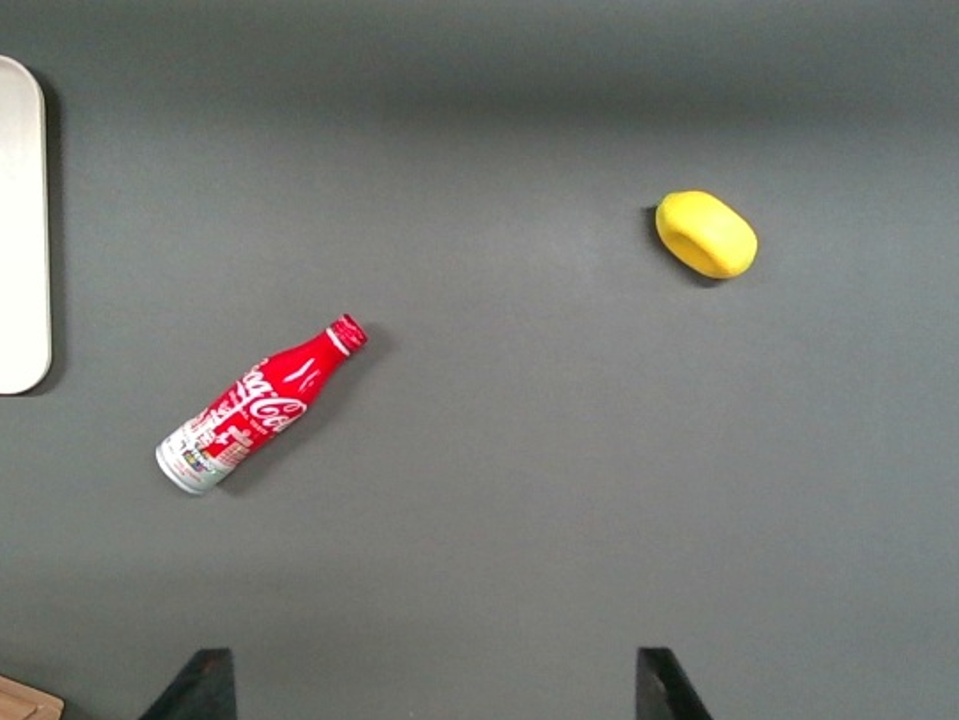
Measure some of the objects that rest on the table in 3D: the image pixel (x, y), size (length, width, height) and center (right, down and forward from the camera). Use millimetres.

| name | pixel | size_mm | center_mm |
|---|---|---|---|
| yellow object | [697, 227] | [79, 49, 53] | [173, -97, 554] |
| red coca-cola bottle | [277, 391] | [193, 51, 50] | [-170, 35, 543] |

